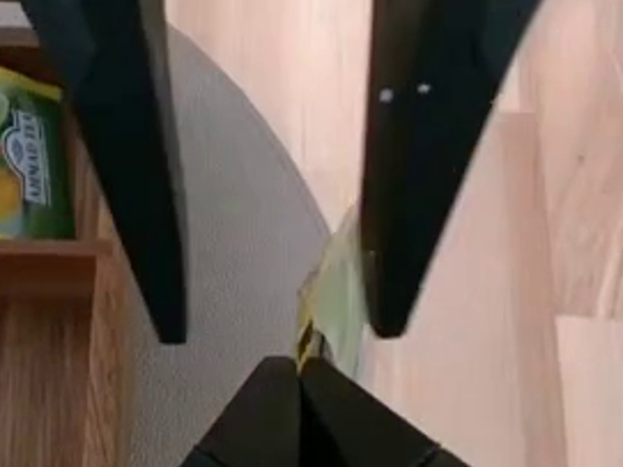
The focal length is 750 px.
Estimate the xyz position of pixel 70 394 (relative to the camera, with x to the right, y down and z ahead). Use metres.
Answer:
(-0.074, 0.049, 0.219)

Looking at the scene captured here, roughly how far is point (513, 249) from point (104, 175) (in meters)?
0.200

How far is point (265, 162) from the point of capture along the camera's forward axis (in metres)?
0.266

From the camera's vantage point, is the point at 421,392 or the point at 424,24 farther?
the point at 421,392

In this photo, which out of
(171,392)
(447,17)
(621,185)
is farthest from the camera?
(621,185)

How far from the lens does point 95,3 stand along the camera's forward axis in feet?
0.287

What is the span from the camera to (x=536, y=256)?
0.270m

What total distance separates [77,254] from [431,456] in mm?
139

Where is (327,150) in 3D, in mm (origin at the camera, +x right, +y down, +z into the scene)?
(5, -30, 273)

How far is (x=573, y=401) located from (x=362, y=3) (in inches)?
6.57

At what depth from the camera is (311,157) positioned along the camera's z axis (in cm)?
27.1

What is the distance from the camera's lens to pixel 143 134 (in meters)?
0.094

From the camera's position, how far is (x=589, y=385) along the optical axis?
10.04 inches

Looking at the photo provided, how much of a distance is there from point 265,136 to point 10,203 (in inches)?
3.79

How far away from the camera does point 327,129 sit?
276mm

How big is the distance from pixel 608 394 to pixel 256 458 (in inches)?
8.32

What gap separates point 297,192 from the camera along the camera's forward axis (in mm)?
264

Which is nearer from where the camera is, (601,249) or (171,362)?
(171,362)

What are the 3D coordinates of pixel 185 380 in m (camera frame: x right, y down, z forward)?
(-0.041, 0.047, 0.232)

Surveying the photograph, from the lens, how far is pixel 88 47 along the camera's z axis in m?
0.089

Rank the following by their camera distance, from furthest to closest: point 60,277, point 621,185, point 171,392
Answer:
point 621,185
point 171,392
point 60,277

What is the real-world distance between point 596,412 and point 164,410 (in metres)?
0.141

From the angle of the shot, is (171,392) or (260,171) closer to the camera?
(171,392)
